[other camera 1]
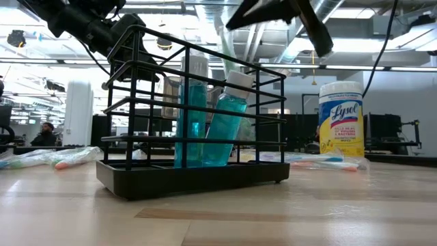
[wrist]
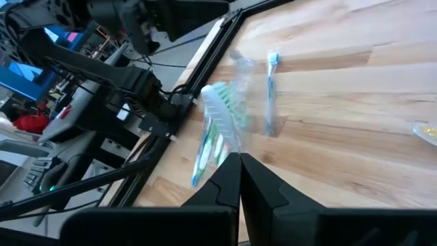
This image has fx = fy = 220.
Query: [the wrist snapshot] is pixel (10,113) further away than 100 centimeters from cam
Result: yes
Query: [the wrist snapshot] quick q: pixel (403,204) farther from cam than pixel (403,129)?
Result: no
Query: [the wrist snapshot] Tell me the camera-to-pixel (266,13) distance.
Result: approximately 58.0 centimeters
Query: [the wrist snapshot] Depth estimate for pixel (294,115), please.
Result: approximately 34.1 centimeters
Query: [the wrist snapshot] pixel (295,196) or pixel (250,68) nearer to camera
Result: pixel (295,196)
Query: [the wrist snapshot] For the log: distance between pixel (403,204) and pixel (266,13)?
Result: approximately 52.6 centimeters
